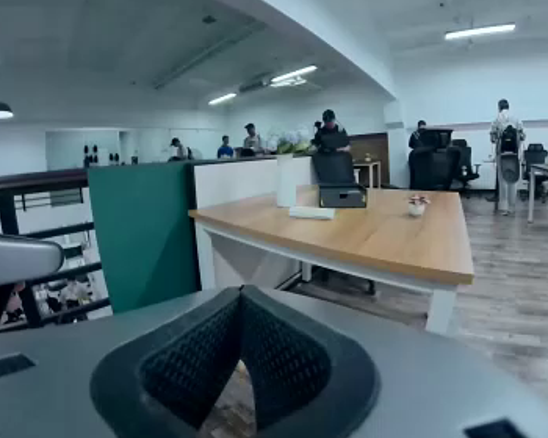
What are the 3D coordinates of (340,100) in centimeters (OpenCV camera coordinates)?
(171.7, -284.6, 535.0)

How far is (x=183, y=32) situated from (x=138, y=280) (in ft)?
14.311

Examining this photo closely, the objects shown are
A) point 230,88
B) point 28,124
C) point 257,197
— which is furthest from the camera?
point 230,88

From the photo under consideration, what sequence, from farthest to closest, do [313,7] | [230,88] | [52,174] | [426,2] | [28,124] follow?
1. [230,88]
2. [28,124]
3. [426,2]
4. [313,7]
5. [52,174]

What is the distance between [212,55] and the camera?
4.143 metres

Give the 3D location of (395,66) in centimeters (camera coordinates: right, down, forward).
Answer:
(281.1, -322.3, 436.0)

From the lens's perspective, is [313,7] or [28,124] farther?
[28,124]

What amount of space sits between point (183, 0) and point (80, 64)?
325.2 centimetres

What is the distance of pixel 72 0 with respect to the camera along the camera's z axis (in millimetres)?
1698

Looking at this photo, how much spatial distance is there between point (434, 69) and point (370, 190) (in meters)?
4.703

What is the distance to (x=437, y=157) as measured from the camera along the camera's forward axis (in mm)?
1698

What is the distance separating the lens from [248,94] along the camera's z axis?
5.848 m

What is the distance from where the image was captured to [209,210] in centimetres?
102.7

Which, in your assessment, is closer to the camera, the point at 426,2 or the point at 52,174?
the point at 52,174

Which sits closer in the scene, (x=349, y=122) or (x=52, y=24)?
(x=52, y=24)

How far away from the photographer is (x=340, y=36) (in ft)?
7.504

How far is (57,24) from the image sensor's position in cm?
203.3

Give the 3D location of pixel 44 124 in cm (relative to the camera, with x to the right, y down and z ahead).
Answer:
(-508.1, -189.9, 354.4)

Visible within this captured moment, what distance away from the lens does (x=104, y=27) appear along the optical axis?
2536 millimetres

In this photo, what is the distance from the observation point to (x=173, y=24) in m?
2.914

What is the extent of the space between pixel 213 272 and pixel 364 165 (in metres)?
4.965

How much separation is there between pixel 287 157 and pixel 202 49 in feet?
15.186

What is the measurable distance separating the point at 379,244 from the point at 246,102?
623.6cm
